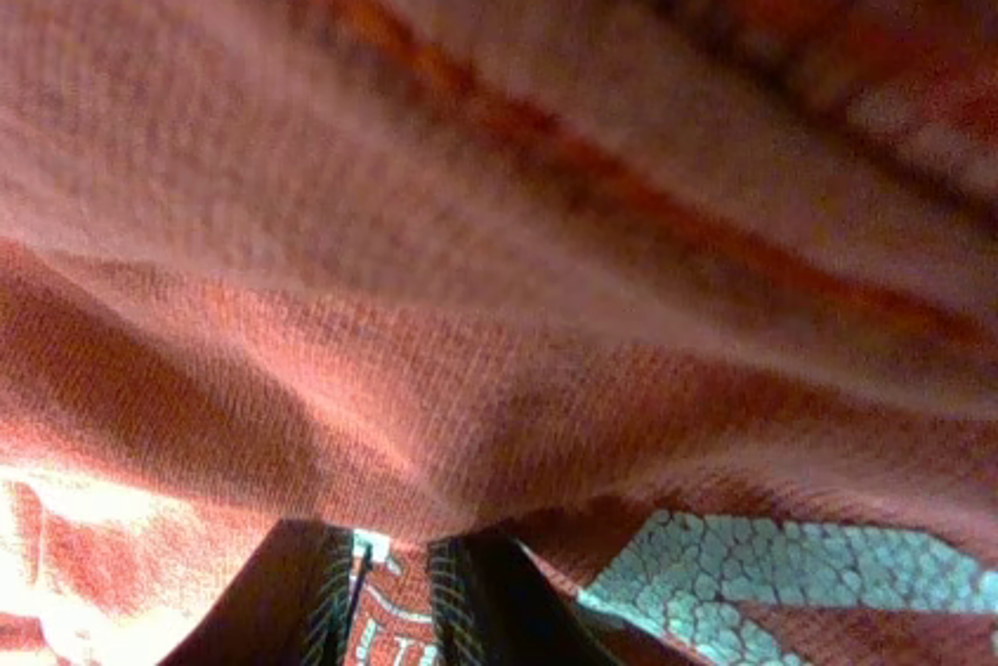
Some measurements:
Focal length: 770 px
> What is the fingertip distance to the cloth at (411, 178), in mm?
51 mm.
